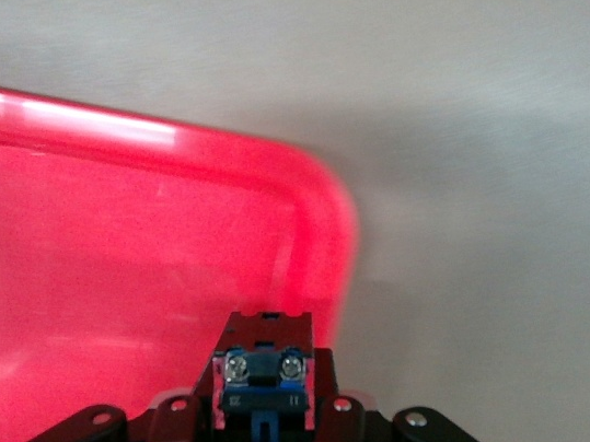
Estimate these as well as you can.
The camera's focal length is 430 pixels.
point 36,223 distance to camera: 18.6 centimeters.
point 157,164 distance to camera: 17.9 centimeters.
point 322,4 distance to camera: 16.9 centimeters.
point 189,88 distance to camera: 17.5 centimeters.
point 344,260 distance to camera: 16.5 centimeters.
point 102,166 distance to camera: 18.1 centimeters.
